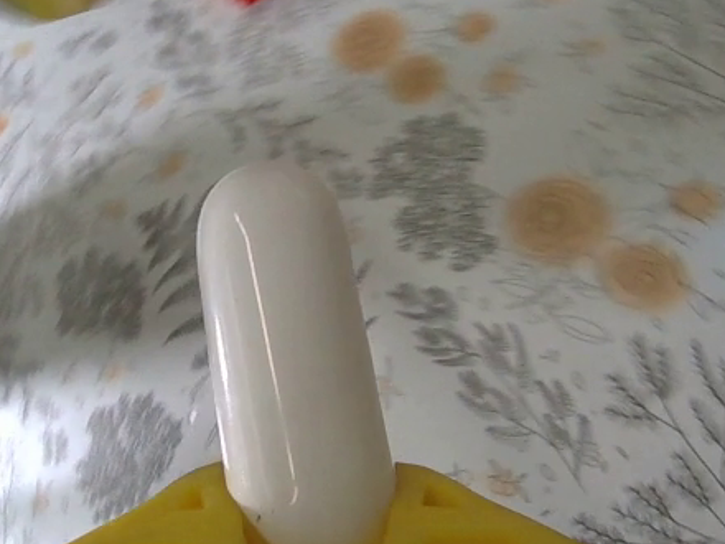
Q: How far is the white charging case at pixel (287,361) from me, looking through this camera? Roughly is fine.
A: 3 inches
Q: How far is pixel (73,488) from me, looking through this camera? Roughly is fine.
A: 12 inches
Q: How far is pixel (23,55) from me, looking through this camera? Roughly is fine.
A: 18 inches
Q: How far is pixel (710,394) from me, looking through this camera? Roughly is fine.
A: 10 inches
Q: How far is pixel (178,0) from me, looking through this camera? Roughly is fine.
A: 16 inches
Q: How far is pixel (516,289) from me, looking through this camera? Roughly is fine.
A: 11 inches
